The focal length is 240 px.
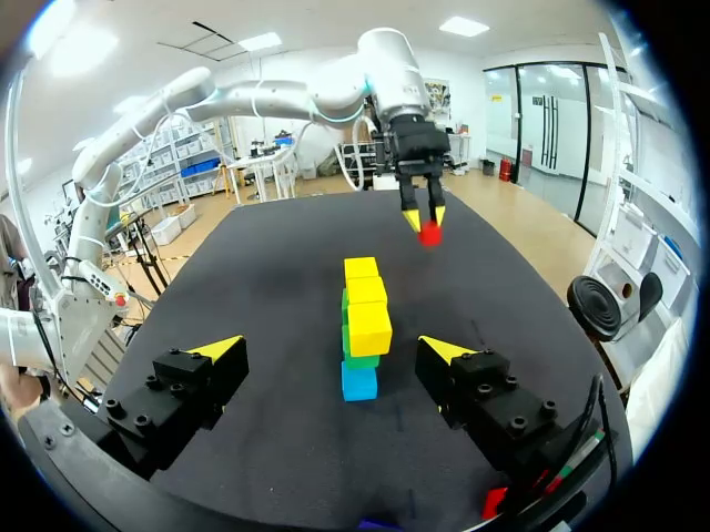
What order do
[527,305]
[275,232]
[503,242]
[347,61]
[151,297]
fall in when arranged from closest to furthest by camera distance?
[527,305], [347,61], [503,242], [275,232], [151,297]

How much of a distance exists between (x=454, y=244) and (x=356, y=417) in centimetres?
34.4

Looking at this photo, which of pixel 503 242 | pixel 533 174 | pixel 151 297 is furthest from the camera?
pixel 533 174

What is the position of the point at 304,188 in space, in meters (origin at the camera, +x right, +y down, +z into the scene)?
(-0.533, -1.047, 3.431)

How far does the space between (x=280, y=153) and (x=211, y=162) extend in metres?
2.378

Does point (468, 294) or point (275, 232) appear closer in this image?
point (468, 294)

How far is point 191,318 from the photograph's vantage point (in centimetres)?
29.2

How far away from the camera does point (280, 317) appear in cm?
29.2

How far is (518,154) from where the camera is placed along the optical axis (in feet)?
9.914

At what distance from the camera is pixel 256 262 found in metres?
0.408

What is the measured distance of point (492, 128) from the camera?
11.495 feet

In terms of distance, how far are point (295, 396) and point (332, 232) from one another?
338 millimetres

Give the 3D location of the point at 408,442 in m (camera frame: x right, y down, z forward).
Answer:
(0.059, 0.158, 0.147)

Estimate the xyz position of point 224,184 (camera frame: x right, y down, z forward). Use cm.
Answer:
(-201.4, -128.8, 362.4)

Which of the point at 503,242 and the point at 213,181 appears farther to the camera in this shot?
the point at 213,181

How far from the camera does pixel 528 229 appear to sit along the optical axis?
1882 millimetres

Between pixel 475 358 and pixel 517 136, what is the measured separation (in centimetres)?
482.0

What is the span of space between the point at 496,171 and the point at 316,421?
513.1cm

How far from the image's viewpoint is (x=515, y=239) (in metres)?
1.752

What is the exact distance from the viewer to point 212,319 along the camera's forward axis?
11.43 inches

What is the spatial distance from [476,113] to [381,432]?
207.00 inches

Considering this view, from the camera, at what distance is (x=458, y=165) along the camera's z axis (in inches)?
145.56

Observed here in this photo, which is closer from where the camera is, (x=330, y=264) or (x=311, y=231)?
(x=330, y=264)
